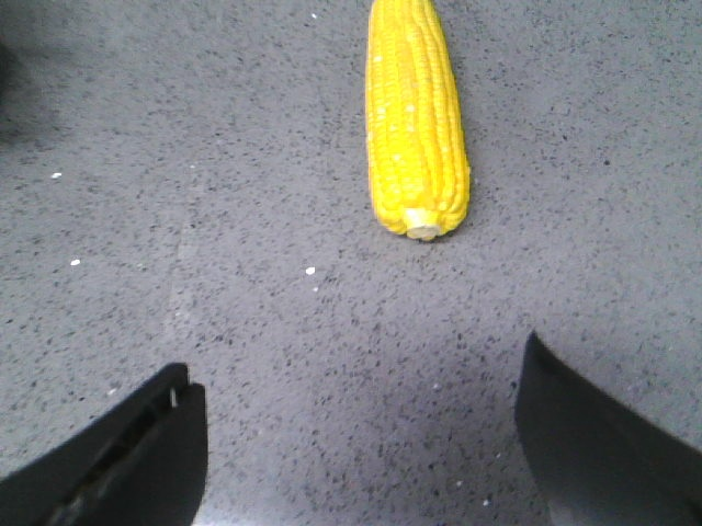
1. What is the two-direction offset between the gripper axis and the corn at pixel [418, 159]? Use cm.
Right by 3.0 cm, up by 2.1 cm
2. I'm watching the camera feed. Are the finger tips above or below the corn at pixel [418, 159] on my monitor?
Below
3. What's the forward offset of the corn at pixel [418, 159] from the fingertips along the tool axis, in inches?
6.3 in
